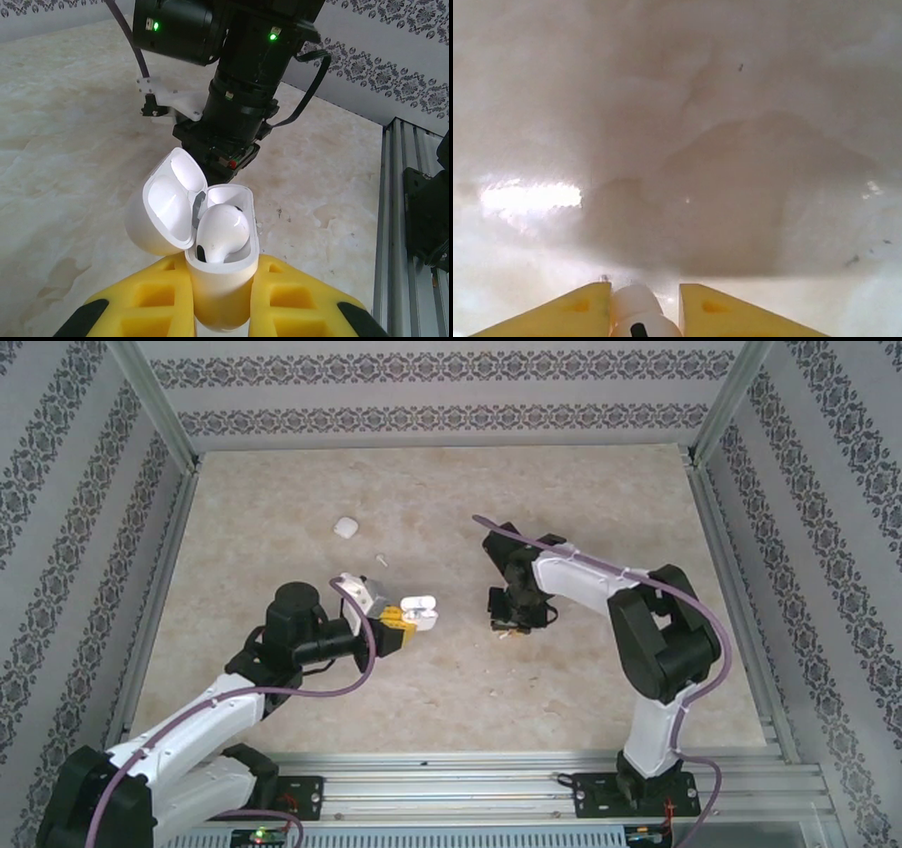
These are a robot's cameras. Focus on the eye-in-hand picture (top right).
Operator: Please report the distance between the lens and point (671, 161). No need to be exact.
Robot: 9 cm
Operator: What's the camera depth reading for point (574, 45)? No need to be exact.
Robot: 8 cm
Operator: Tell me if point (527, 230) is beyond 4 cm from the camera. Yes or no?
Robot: yes
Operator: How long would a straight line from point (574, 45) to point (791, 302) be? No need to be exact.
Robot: 8 cm
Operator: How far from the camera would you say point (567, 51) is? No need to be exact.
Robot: 8 cm
